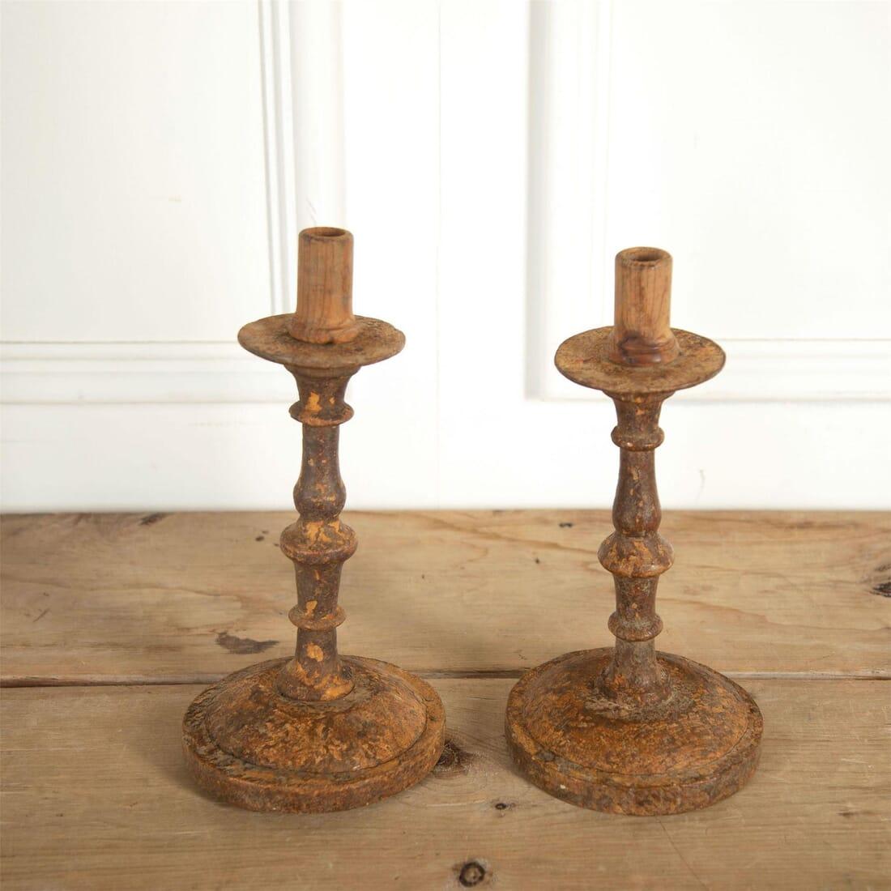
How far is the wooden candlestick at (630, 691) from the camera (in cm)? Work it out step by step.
Edge pixels: (633, 247), (633, 816)
Actual size ≈ 34.7 cm
Apparent size = 816 - 247 = 569 px
Focal length ≈ 1290 px
Depth = focal length × actual size / apparent size = 1290 × 34.7 / 569 = 78.7 cm
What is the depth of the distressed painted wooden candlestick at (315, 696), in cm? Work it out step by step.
Edge pixels: (315, 228), (311, 810)
Actual size ≈ 35.2 cm
Apparent size = √((315 - 311)² + (810 - 228)²) = 582 px
Depth = focal length × actual size / apparent size = 1290 × 35.2 / 582 = 78.0 cm
